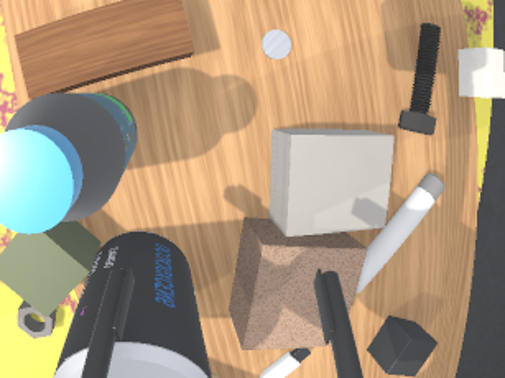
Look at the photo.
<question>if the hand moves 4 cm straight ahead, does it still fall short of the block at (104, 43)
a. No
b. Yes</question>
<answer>b</answer>
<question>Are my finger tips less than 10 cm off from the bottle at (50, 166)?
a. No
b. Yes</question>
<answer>b</answer>
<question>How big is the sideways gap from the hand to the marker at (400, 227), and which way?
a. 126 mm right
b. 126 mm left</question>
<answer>a</answer>
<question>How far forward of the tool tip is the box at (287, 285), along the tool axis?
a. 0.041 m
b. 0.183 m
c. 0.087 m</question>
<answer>a</answer>
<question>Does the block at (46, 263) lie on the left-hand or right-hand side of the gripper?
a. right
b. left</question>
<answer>b</answer>
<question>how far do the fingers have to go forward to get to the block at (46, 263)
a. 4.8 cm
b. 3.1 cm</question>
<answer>b</answer>
